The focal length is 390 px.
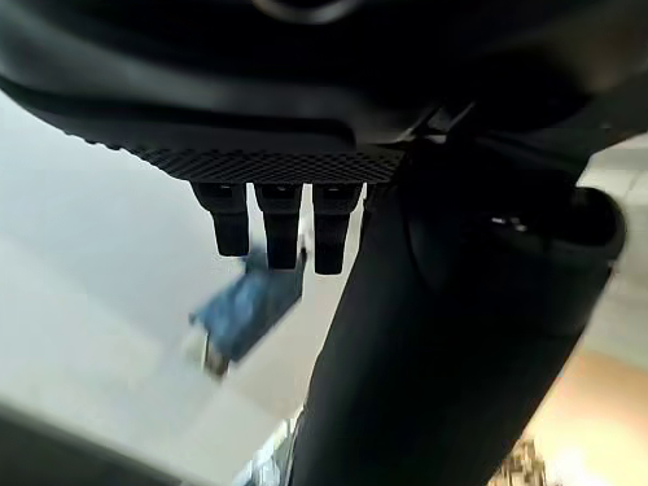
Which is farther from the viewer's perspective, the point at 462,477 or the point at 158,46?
the point at 462,477

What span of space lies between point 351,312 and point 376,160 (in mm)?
29

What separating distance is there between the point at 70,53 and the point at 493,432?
0.274ft

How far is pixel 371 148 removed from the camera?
0.226 ft

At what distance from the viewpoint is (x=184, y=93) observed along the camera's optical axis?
0.175ft

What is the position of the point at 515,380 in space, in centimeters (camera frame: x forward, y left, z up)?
(6.2, -2.9, -2.1)

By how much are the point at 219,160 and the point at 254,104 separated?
0.093ft

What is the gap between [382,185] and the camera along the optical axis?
0.094 m

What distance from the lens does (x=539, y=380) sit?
0.207ft

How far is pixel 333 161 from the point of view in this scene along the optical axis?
77 mm

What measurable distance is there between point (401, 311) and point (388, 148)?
2.8 centimetres

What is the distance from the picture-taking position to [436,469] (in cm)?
7.1

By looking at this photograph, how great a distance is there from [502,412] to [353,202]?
77 mm

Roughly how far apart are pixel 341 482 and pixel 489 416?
0.107 ft

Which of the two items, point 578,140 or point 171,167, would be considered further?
point 171,167

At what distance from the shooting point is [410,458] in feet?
0.232

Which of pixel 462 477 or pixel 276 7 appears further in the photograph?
pixel 462 477

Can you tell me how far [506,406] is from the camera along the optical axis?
0.065 m

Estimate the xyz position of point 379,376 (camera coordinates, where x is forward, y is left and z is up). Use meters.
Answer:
(0.067, -0.009, -0.023)

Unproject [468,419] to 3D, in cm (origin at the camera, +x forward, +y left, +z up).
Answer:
(6.6, -2.4, -2.9)

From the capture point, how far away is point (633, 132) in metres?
0.057
